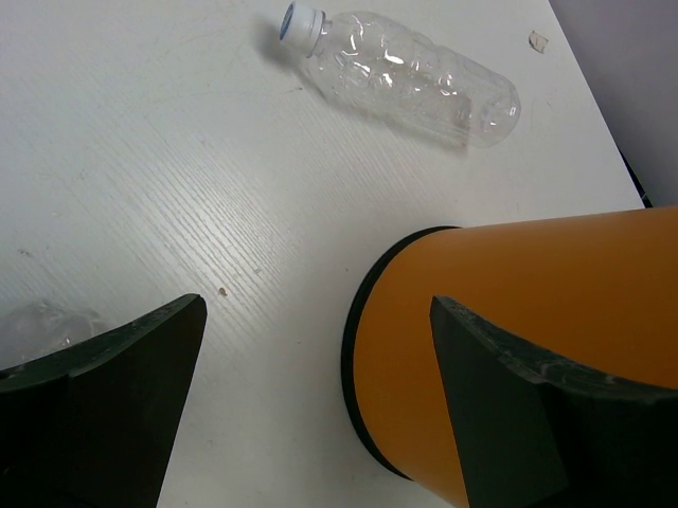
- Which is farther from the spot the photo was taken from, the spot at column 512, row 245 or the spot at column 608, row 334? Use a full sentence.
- Of the spot at column 512, row 245 and the spot at column 608, row 334, the more remote from the camera is the spot at column 512, row 245.
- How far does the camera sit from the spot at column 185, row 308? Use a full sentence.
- The camera is separated from the spot at column 185, row 308 by 132 millimetres.
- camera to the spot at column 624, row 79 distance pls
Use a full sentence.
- Measured from the camera, the spot at column 624, row 79 is 492 millimetres away.
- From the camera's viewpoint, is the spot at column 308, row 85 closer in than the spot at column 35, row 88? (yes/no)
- No.
